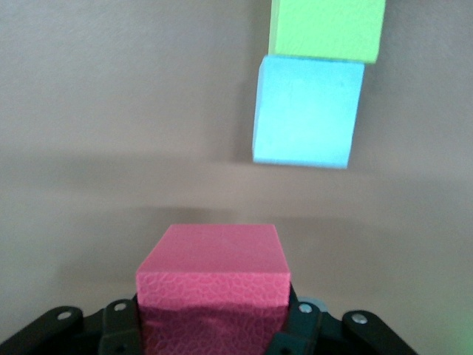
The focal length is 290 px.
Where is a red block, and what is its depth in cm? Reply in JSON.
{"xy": [212, 282], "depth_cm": 11.4}
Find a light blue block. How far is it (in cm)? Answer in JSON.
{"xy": [307, 97], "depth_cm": 16.2}
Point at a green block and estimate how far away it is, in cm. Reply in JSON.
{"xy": [341, 29], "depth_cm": 15.1}
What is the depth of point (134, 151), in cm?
23.0
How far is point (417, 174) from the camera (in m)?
0.230
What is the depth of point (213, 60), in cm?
21.1
